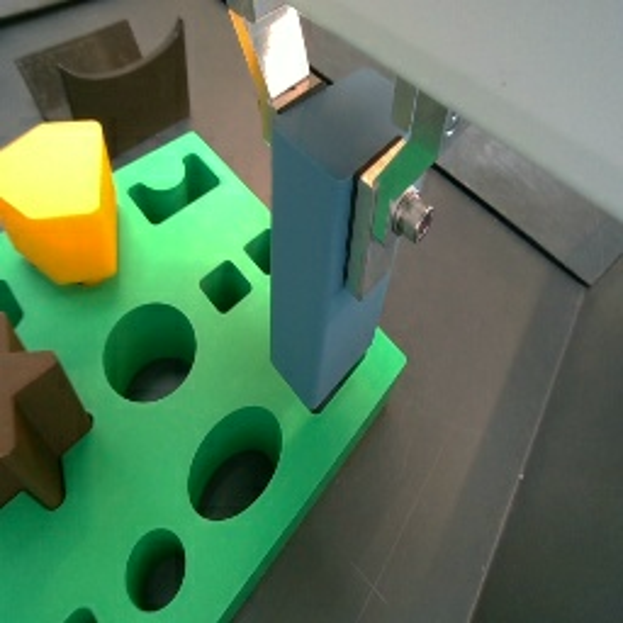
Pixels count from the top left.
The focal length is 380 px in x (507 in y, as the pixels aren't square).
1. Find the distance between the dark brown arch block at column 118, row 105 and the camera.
348 mm.
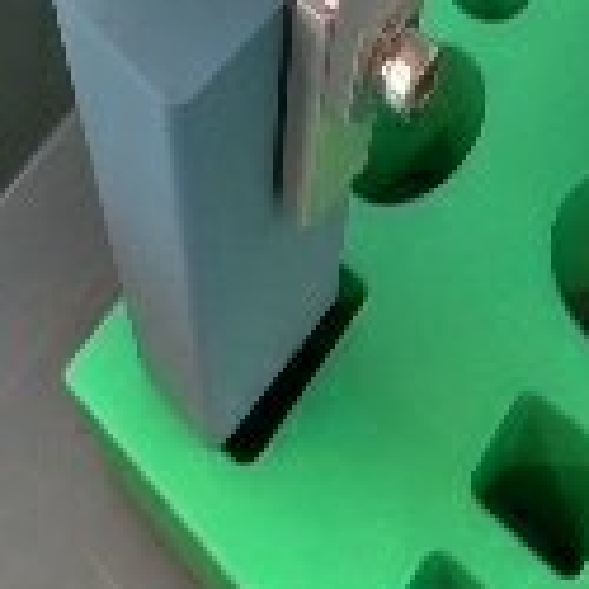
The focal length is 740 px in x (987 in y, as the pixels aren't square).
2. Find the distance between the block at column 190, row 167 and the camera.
113 mm.
